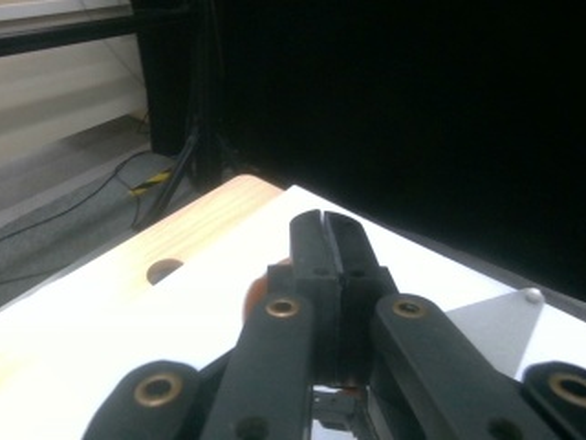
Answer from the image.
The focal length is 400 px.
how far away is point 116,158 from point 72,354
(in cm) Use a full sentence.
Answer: The distance separating point 72,354 and point 116,158 is roughly 161.5 centimetres.
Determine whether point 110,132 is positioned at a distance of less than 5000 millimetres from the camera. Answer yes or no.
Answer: yes
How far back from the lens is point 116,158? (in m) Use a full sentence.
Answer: Seen from the camera, point 116,158 lies at a depth of 1.806 metres.
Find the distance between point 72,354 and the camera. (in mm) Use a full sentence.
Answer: The estimated depth of point 72,354 from the camera is 367 millimetres.
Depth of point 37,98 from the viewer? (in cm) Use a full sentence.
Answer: Point 37,98 has a depth from the camera of 131.0 centimetres.
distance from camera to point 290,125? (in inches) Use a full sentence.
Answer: In this image, the depth of point 290,125 is roughly 44.5 inches.
